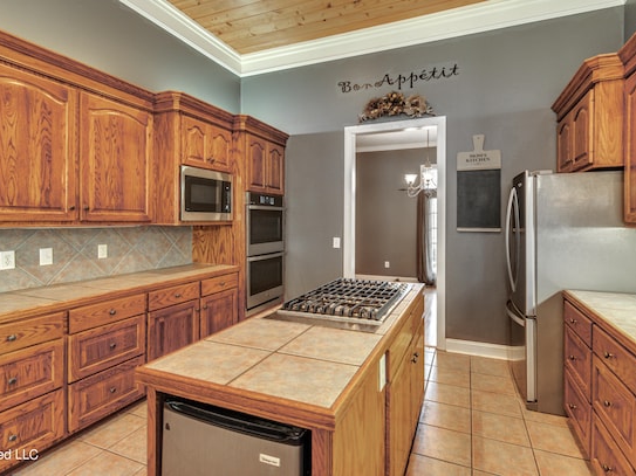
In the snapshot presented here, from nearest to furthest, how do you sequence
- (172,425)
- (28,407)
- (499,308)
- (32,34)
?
(172,425) < (28,407) < (32,34) < (499,308)

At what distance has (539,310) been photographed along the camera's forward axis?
245 centimetres

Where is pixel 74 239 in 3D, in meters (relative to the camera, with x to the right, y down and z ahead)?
(-1.76, 0.01, 2.60)

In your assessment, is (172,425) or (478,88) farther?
(478,88)

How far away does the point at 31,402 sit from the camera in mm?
1872

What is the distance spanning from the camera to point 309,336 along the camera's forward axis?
4.62ft

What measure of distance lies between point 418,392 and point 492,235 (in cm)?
190

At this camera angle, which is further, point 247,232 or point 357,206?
point 357,206

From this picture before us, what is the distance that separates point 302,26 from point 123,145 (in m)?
2.24

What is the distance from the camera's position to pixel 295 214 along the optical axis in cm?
426

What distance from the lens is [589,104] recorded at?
8.08 feet

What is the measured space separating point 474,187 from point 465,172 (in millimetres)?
175

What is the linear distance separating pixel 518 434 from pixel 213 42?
445 centimetres

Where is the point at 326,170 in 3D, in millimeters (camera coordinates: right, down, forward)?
(93, -774, 4118)

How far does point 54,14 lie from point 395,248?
6.48 metres

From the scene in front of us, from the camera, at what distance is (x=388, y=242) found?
25.4 feet

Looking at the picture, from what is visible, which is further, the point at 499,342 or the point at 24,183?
the point at 499,342

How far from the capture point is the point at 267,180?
393 centimetres

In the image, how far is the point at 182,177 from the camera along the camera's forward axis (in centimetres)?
293

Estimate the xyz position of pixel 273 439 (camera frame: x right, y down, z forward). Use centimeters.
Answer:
(-12, 53, 94)

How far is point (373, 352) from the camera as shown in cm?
123

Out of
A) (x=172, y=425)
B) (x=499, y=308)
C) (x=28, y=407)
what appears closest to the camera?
(x=172, y=425)

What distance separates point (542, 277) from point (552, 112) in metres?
1.74
